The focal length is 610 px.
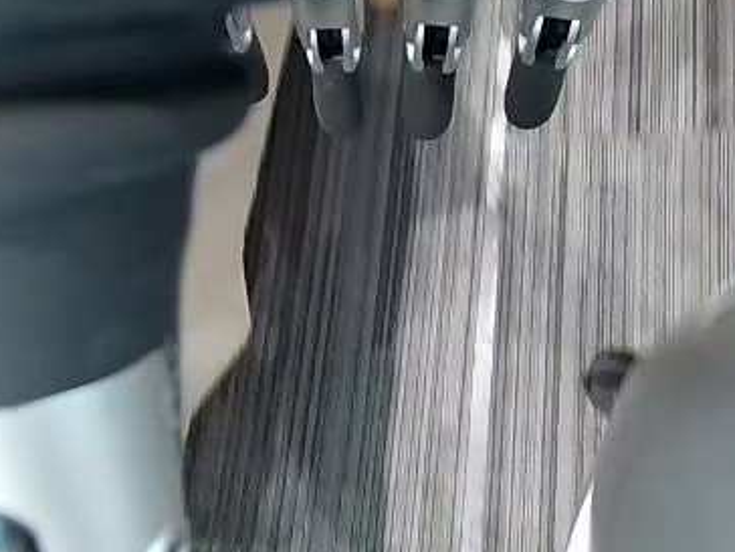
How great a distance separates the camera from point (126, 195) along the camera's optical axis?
5.1cm

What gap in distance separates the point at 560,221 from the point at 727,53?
20.4cm

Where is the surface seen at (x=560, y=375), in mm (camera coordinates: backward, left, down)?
(-503, -161, 83)

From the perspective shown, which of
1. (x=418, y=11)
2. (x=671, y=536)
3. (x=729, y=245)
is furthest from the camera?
(x=729, y=245)

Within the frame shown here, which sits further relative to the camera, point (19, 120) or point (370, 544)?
point (370, 544)

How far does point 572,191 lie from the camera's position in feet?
1.772

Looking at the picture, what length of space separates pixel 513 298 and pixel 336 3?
16.61 inches

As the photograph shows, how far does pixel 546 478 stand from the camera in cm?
48.7

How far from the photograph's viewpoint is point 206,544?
57.1cm

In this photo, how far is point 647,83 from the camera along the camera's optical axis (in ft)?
1.772

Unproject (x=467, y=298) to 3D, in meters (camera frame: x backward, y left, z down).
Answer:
(-0.548, -0.091, 0.020)

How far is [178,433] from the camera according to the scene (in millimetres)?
70

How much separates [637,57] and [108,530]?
1.982 feet

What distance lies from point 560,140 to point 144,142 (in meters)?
0.556

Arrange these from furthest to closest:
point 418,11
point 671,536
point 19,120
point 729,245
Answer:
point 729,245, point 418,11, point 671,536, point 19,120

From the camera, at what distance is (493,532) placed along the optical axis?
491 mm

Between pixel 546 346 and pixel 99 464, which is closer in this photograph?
pixel 99 464

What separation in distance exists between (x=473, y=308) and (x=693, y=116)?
0.829ft

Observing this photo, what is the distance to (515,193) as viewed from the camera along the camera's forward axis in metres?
0.559

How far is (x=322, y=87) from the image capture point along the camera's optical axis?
172 millimetres

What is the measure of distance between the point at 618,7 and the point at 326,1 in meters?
0.531

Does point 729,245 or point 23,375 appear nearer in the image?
point 23,375

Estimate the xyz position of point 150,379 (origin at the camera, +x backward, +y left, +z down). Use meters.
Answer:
(-0.061, 0.021, 0.010)
